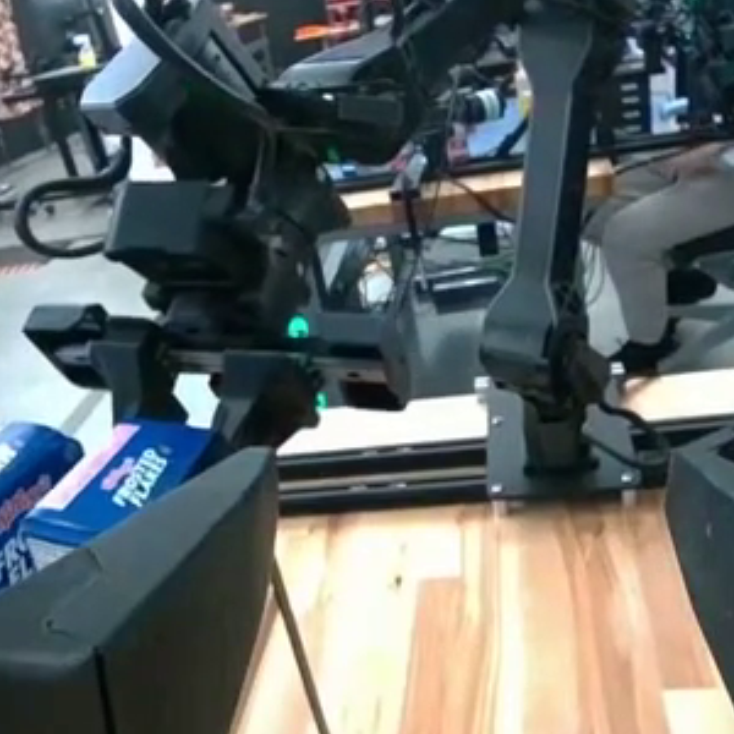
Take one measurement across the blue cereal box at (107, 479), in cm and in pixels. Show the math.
Actual size ≈ 7.3 cm
Edges: (23, 529), (194, 429)
Size in pixels = sqrt((194 - 23)^2 + (529 - 429)^2) = 198 px
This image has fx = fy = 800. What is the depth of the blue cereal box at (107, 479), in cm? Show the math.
Depth = focal length * actual size / size in pixels = 800 * 7.3 / 198 = 29.5 cm
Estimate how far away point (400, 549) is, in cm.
65.2
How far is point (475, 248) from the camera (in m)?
3.087
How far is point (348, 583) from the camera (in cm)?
62.6
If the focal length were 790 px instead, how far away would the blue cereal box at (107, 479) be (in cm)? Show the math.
Depth = focal length * actual size / size in pixels = 790 * 7.3 / 198 = 29.1 cm
